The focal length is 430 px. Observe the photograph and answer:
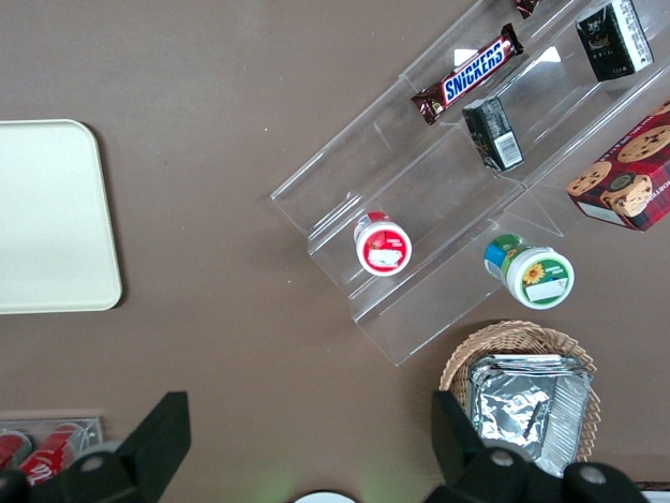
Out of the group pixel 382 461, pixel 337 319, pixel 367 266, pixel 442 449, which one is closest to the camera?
pixel 442 449

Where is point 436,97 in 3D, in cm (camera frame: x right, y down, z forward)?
(10.9, -16.6, 45.4)

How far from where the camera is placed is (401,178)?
0.56 meters

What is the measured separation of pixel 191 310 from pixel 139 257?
0.10m

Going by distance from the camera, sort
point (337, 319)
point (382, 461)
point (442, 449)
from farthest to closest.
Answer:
point (382, 461) → point (337, 319) → point (442, 449)

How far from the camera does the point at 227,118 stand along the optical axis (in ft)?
1.74

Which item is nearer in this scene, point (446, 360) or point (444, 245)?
point (444, 245)

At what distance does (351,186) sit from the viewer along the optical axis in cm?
55.7

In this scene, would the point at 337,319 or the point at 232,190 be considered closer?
the point at 232,190

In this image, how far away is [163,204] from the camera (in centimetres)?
56.0

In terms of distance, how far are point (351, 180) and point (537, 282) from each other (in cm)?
27.5

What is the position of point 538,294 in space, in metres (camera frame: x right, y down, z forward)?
(0.172, 0.036, 0.359)

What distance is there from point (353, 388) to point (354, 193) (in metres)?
0.29

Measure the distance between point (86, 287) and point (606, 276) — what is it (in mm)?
722

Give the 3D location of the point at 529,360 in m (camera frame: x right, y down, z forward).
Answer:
(0.263, 0.148, 0.577)

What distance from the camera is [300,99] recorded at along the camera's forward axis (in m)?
0.53

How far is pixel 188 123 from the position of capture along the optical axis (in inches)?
20.92

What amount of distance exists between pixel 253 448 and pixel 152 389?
0.18 metres

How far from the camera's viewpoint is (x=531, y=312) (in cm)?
61.8

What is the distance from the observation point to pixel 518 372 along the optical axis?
0.57 meters

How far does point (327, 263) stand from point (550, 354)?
0.33 m

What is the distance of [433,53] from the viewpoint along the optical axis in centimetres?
51.3

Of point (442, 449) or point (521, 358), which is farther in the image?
point (521, 358)
